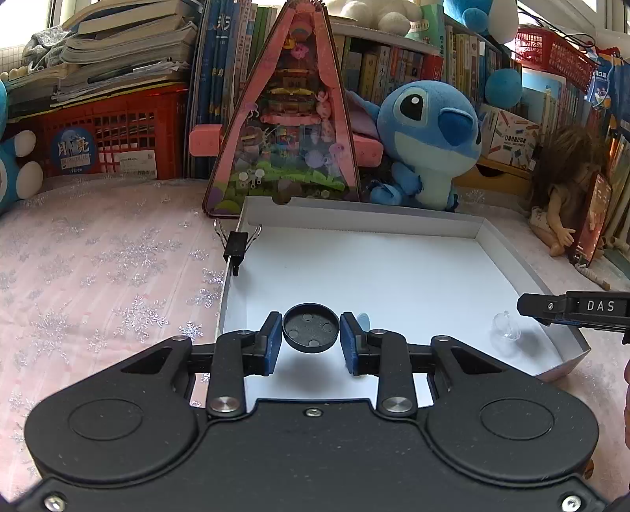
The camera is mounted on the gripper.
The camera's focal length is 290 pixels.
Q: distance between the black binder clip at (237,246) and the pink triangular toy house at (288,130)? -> 14.9 cm.
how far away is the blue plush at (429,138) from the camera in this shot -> 29.5 cm.
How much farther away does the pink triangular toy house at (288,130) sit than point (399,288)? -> 4.1 cm.
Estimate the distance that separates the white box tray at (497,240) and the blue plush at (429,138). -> 15.0 cm.
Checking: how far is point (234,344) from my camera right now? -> 9.1 cm.
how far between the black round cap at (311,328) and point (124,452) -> 12.9 cm.
